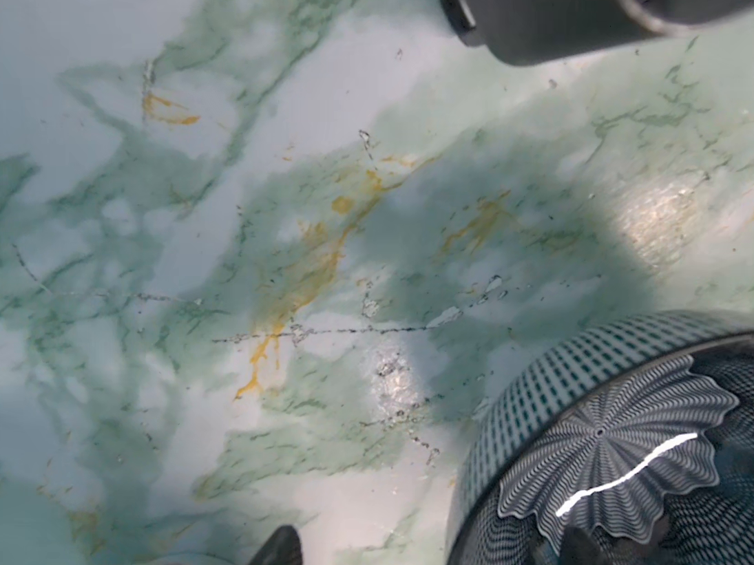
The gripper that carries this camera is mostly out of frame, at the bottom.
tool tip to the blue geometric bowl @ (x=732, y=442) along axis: 1.7 in.
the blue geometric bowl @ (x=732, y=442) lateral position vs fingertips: Right by 3.7 in.
